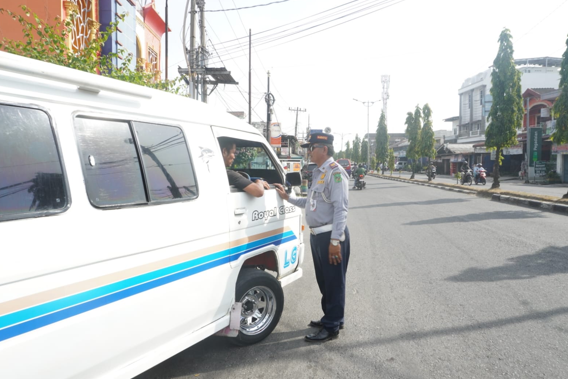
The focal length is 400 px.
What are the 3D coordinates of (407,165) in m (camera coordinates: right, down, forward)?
(21.20, -4.07, 68.15)

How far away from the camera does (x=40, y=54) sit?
5976 mm

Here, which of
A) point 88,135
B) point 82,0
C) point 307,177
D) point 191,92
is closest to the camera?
point 88,135

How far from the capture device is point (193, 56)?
47.5 feet

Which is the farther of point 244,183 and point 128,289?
point 244,183

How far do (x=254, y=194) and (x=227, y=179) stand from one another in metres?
0.28

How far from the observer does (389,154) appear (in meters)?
50.3

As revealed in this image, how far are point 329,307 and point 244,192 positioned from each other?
4.36 ft

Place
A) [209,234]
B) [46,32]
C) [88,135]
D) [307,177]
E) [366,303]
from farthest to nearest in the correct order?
1. [307,177]
2. [46,32]
3. [366,303]
4. [209,234]
5. [88,135]

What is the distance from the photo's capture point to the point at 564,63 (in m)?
14.6

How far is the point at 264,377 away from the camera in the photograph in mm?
2986

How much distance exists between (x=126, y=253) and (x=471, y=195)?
19718 millimetres

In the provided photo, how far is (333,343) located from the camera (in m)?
3.56

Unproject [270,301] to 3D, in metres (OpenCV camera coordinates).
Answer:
(-0.13, 1.04, 3.64)

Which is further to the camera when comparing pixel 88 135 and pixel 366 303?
pixel 366 303

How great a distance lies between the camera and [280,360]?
3254 mm

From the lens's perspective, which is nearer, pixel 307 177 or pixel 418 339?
pixel 418 339

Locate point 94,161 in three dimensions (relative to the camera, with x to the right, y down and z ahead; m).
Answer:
(-1.05, -0.16, 2.19)

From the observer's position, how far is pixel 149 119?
2587mm

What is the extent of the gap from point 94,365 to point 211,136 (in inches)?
68.9

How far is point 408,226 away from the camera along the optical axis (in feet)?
32.5

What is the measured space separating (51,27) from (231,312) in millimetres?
5417

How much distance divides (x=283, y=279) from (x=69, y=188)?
236cm
